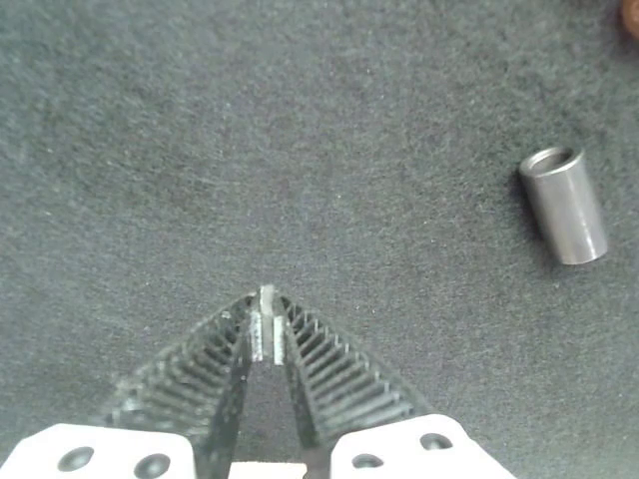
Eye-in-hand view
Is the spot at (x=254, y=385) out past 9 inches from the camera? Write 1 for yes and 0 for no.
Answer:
0
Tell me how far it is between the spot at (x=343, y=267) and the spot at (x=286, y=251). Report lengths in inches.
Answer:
About 0.8 inches.
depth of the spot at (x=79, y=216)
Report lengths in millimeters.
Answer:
About 144 millimeters.
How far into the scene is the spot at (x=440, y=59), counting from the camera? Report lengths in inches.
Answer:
About 5.1 inches.
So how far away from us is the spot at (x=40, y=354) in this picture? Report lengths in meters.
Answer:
About 0.162 meters.
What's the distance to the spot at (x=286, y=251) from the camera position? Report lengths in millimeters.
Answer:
About 149 millimeters.
